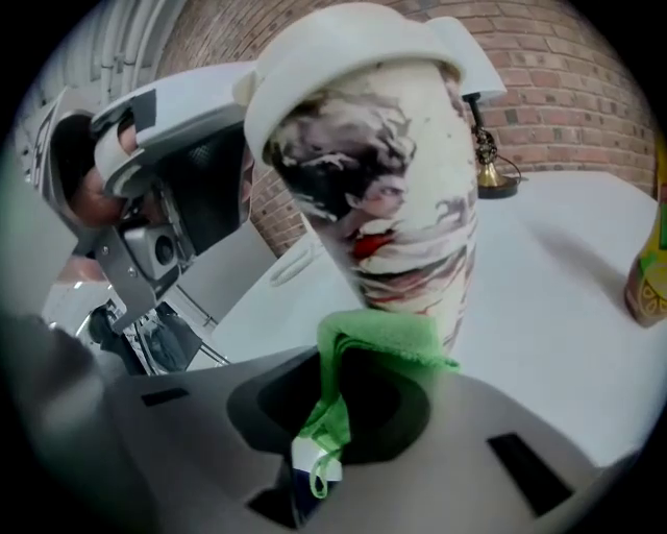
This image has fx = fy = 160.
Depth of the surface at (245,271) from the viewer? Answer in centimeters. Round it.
75
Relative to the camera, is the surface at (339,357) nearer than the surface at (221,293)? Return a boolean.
true
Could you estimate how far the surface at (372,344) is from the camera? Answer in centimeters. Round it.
9
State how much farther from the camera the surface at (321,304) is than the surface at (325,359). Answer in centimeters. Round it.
14
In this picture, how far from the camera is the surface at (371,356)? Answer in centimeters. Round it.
9
